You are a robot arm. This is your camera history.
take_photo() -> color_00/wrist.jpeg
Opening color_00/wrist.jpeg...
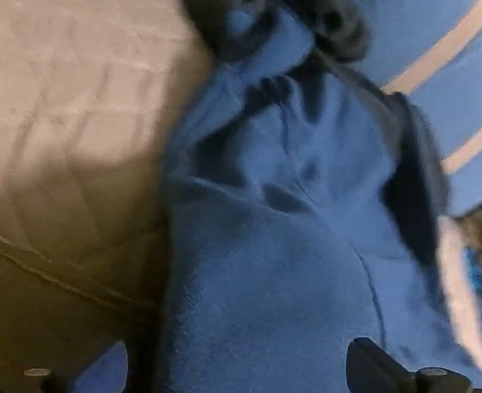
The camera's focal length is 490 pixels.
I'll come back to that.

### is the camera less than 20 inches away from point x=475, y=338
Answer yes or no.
No

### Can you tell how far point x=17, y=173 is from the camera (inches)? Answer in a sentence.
From the viewpoint of this photo, point x=17, y=173 is 8.8 inches away.

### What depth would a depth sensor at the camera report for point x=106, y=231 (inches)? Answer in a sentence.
The estimated depth of point x=106, y=231 from the camera is 10.2 inches.

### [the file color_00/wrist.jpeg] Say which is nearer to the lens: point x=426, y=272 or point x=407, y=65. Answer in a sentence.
Comparing point x=426, y=272 with point x=407, y=65, the nearer to the camera is point x=426, y=272.

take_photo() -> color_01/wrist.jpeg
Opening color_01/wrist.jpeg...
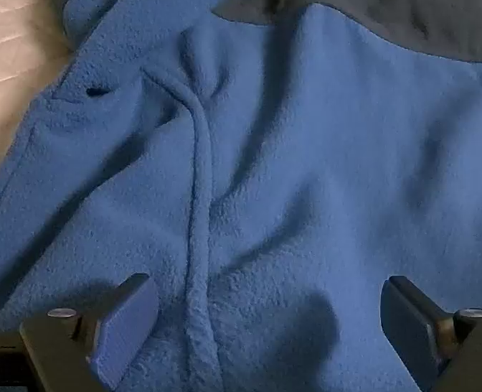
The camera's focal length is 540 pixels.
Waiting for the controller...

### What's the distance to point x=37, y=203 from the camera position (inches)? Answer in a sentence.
In this image, the depth of point x=37, y=203 is roughly 7.7 inches.

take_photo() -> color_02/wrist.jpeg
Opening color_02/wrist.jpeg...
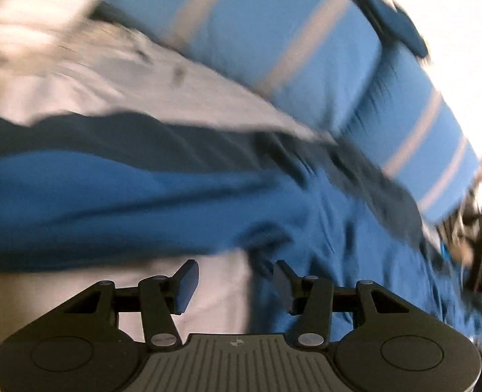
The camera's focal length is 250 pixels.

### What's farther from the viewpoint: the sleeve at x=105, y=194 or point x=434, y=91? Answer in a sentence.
Of the sleeve at x=105, y=194 and point x=434, y=91, the one with the larger depth is point x=434, y=91.

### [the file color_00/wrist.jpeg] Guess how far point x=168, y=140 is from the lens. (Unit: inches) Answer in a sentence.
The camera is separated from point x=168, y=140 by 12.7 inches.

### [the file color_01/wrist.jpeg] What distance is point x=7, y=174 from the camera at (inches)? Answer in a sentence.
The estimated depth of point x=7, y=174 from the camera is 7.7 inches.

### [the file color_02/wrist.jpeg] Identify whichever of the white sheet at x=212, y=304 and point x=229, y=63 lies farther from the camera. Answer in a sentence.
Seen from the camera, of the white sheet at x=212, y=304 and point x=229, y=63 the further one is point x=229, y=63.

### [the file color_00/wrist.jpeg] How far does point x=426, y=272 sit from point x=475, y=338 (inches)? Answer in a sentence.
Point x=426, y=272 lies at a distance from point x=475, y=338 of about 10.3 inches.

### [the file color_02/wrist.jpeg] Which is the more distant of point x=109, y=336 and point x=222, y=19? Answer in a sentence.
Between point x=109, y=336 and point x=222, y=19, the one lying at greater depth is point x=222, y=19.

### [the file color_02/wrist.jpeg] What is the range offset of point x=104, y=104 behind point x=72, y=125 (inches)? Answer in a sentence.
With point x=72, y=125 set to zero depth, point x=104, y=104 sits at 1.6 inches.

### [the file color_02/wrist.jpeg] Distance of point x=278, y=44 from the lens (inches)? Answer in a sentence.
The z-distance from the camera to point x=278, y=44 is 14.2 inches.

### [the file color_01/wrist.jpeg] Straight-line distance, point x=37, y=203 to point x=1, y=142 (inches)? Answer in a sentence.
Point x=37, y=203 and point x=1, y=142 are 2.8 inches apart.

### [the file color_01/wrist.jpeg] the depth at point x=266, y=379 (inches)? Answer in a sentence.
From the lens, point x=266, y=379 is about 6.4 inches away.

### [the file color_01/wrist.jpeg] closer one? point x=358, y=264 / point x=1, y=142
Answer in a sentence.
Comparing point x=358, y=264 with point x=1, y=142, the nearer to the camera is point x=358, y=264.

